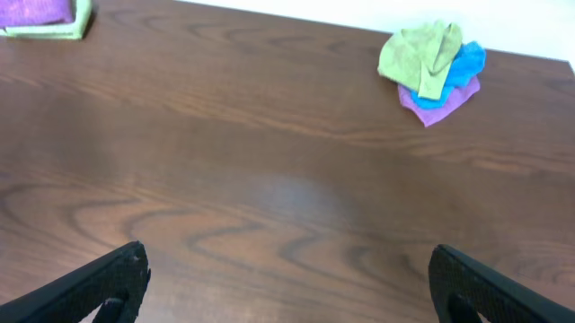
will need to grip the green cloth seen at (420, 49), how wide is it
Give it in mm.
~134 millimeters

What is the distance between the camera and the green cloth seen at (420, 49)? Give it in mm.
~541 millimeters

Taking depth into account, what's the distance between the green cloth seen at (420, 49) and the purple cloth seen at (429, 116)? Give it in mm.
~125 millimeters

